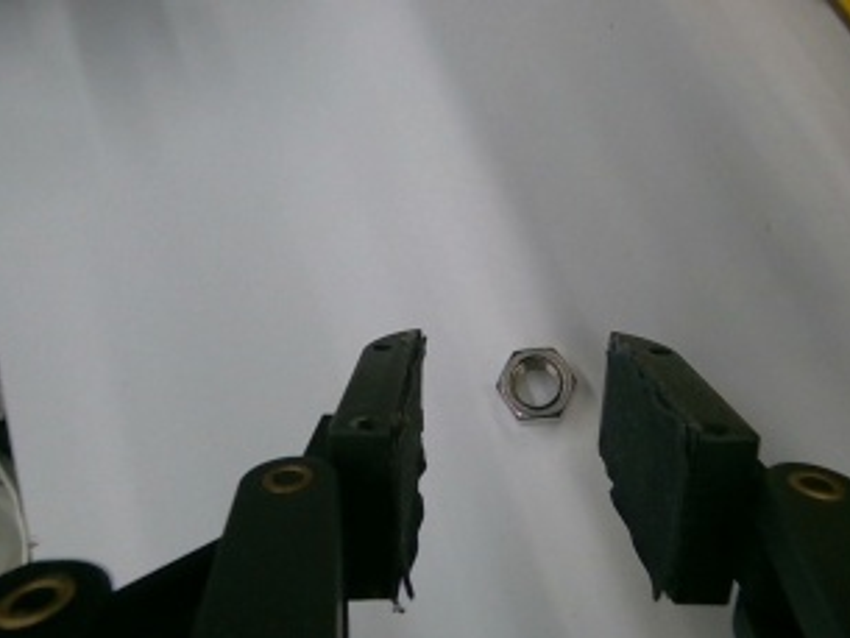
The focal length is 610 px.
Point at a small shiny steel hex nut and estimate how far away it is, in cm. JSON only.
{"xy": [533, 358], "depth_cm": 18.3}
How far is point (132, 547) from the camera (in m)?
0.195
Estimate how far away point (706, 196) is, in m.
0.195
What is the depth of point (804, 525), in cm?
5.9
